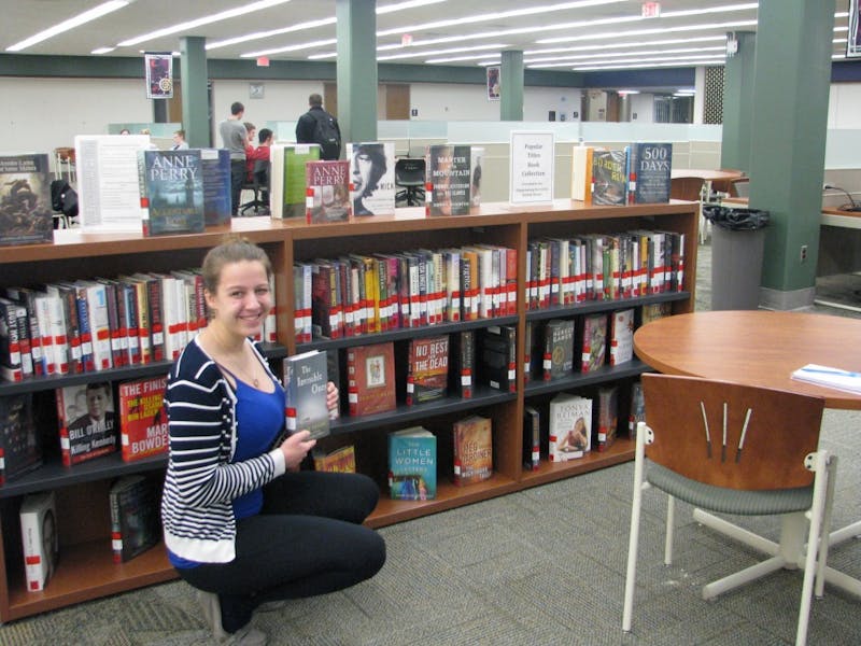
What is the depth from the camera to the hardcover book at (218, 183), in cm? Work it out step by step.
Edge pixels: (214, 149), (220, 226)
Physical size across the line of sight ≈ 24.6 cm
Size in the image = √((220 - 214)² + (226 - 149)²) = 77 px
Focal length ≈ 830 px
Depth = focal length · physical size / size in the image = 830 · 24.6 / 77 = 265.2 cm
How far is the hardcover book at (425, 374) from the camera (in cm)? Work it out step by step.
Edge pixels: (428, 338), (425, 402)
Physical size across the line of sight ≈ 23.8 cm
Size in the image = √((428 - 425)² + (402 - 338)²) = 64 px
Depth = focal length · physical size / size in the image = 830 · 23.8 / 64 = 308.7 cm
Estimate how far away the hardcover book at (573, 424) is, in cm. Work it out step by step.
Edge pixels: (567, 394), (565, 461)
Physical size across the line of sight ≈ 27.6 cm
Size in the image = √((567 - 565)² + (461 - 394)²) = 67 px
Depth = focal length · physical size / size in the image = 830 · 27.6 / 67 = 341.9 cm
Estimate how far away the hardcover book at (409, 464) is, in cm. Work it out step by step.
Edge pixels: (412, 427), (412, 500)
Physical size across the line of sight ≈ 26.9 cm
Size in the image = 500 - 427 = 73 px
Depth = focal length · physical size / size in the image = 830 · 26.9 / 73 = 305.8 cm
